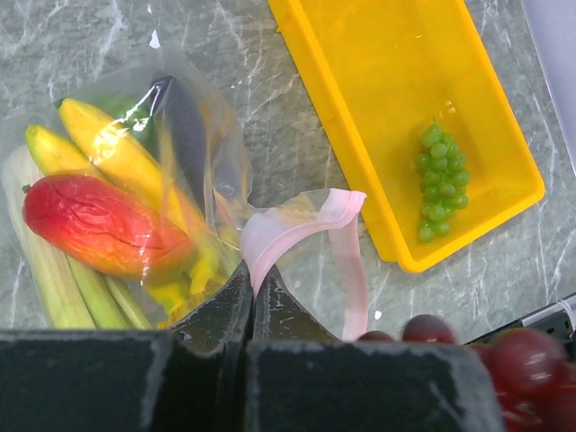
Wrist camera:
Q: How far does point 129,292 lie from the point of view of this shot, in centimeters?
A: Approx. 25.6 centimeters.
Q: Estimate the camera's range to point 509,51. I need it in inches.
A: Approx. 24.2 inches.
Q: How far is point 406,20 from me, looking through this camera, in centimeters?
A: Approx. 53.7 centimeters.
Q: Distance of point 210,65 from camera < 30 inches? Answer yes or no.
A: Yes.
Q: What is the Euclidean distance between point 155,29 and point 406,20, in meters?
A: Approx. 0.338 meters.
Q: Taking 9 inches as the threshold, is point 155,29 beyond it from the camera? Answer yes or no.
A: Yes.
